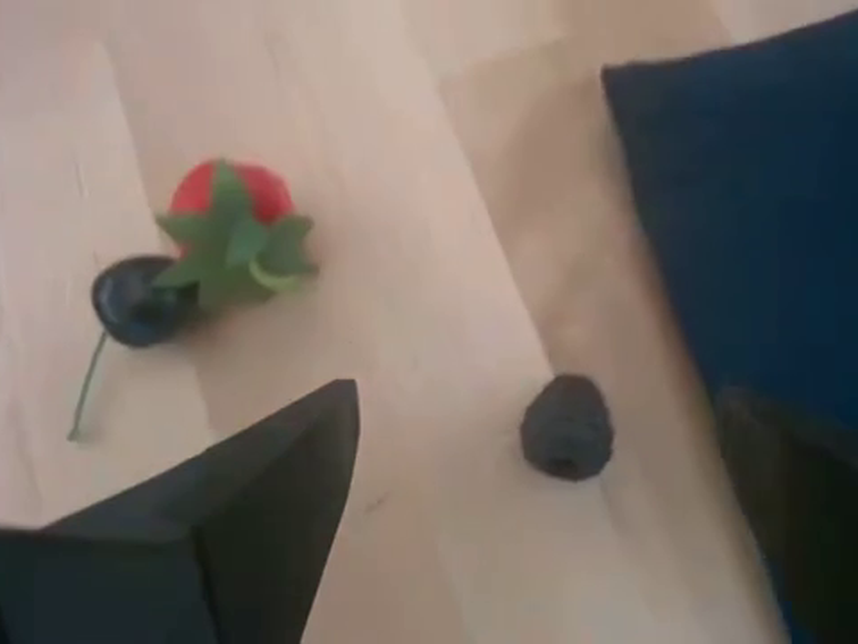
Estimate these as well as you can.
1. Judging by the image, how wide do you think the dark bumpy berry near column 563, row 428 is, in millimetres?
22 mm.
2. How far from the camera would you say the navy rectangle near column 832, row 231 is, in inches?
5.9 in.
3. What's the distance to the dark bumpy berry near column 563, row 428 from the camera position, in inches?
5.3 in.
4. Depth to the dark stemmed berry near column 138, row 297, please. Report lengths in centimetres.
14.0 cm.
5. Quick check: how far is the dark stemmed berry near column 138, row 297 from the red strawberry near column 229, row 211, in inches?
1.2 in.
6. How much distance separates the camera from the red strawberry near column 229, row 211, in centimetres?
13.7 cm.
